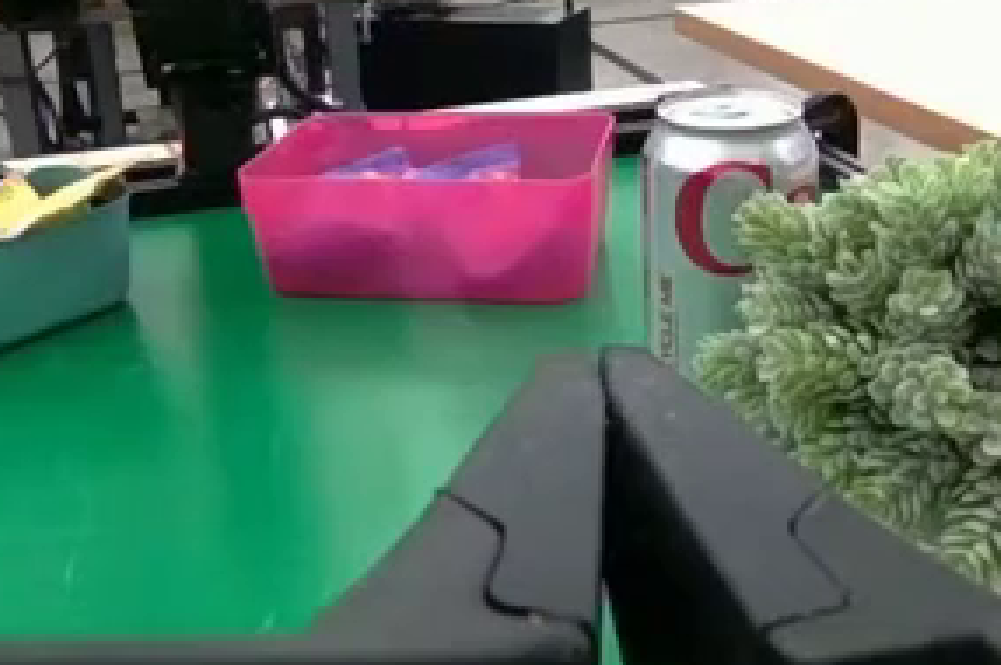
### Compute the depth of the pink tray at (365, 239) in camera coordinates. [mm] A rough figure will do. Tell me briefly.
Depth: 588 millimeters.

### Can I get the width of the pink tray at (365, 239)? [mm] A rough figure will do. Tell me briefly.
Somewhere near 184 millimeters.

